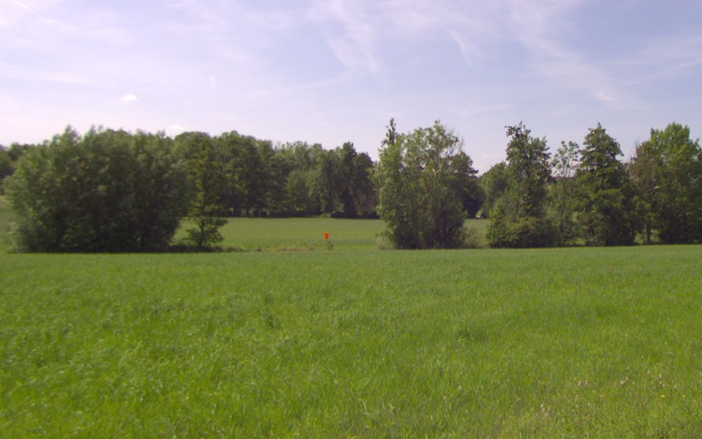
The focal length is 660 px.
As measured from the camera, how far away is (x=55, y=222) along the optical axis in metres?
58.4

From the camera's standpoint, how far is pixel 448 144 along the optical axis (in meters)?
73.0

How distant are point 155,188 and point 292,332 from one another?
53.5m

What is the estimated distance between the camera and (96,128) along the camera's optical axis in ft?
200

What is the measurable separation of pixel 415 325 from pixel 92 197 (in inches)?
2072

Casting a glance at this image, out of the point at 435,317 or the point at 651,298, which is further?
the point at 651,298

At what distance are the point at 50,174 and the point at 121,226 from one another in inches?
264

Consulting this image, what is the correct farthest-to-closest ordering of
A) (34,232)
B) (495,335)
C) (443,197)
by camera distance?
(443,197)
(34,232)
(495,335)

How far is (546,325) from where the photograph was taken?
9.58 metres

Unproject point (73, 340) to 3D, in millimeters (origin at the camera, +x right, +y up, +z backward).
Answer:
(-3377, -1444, -8530)

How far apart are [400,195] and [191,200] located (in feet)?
67.3

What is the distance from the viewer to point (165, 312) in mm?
10958

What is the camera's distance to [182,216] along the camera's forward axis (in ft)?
208

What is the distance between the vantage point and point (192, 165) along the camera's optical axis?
207 feet

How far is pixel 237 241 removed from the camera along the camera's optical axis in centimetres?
7772

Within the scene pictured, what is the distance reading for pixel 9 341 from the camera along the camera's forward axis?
7.60 meters

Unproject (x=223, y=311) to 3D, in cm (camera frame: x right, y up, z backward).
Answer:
(-204, -145, -1104)

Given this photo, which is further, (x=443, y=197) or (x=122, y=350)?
(x=443, y=197)

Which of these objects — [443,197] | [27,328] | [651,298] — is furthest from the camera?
[443,197]

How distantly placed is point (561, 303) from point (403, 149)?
5921 cm

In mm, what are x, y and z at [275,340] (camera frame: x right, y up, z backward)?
(-964, -1523, -8777)

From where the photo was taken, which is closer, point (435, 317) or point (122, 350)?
point (122, 350)

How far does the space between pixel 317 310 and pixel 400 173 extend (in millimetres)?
55955
